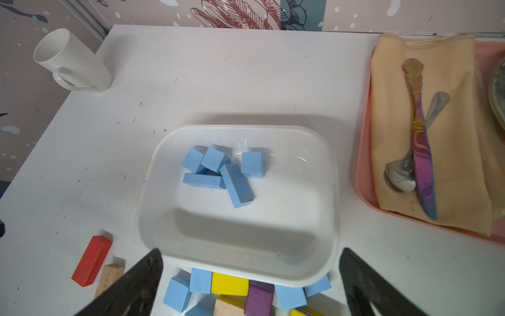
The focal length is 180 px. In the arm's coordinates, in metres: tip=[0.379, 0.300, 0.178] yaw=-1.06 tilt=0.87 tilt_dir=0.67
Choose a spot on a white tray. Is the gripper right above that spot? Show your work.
White tray: pixel (272, 240)
Spot straight below the gripper: (274, 244)
Error right in the image ≈ -0.002 m
Error up in the image ≈ 0.003 m
Image right, in the arm's axes = (cos(yaw), sin(yaw)) = (cos(-1.06), sin(-1.06)) = (0.489, -0.872)
Image up, in the arm's axes = (-sin(yaw), cos(yaw)) = (0.872, 0.489)
Move = error right × image right + error up × image up = -0.002 × (0.489, -0.872) + 0.003 × (0.872, 0.489) = (0.002, 0.003) m
Goal = tip + move = (0.379, 0.300) + (0.002, 0.003) = (0.381, 0.303) m
Length of the move = √(0.002² + 0.003²) = 0.004 m
Lined up (within 0.02 m)? 0.004 < 0.02, so yes
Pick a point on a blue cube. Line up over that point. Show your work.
Blue cube: pixel (253, 160)
Spot straight below the gripper: (274, 244)
Error right in the image ≈ -0.023 m
Error up in the image ≈ 0.102 m
Image right, in the arm's axes = (cos(yaw), sin(yaw)) = (cos(-1.06), sin(-1.06)) = (0.489, -0.872)
Image up, in the arm's axes = (-sin(yaw), cos(yaw)) = (0.872, 0.489)
Move = error right × image right + error up × image up = -0.023 × (0.489, -0.872) + 0.102 × (0.872, 0.489) = (0.078, 0.070) m
Goal = tip + move = (0.379, 0.300) + (0.078, 0.070) = (0.457, 0.370) m
Length of the move = √(0.078² + 0.070²) = 0.105 m
Lined up before moving (within 0.02 m)? 0.105 ≥ 0.02, so no
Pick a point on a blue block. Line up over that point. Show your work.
Blue block: pixel (235, 181)
Spot straight below the gripper: (274, 244)
Error right in the image ≈ -0.050 m
Error up in the image ≈ 0.077 m
Image right, in the arm's axes = (cos(yaw), sin(yaw)) = (cos(-1.06), sin(-1.06)) = (0.489, -0.872)
Image up, in the arm's axes = (-sin(yaw), cos(yaw)) = (0.872, 0.489)
Move = error right × image right + error up × image up = -0.050 × (0.489, -0.872) + 0.077 × (0.872, 0.489) = (0.043, 0.081) m
Goal = tip + move = (0.379, 0.300) + (0.043, 0.081) = (0.422, 0.381) m
Length of the move = √(0.043² + 0.081²) = 0.092 m
Lined up before moving (within 0.02 m)? 0.092 ≥ 0.02, so no
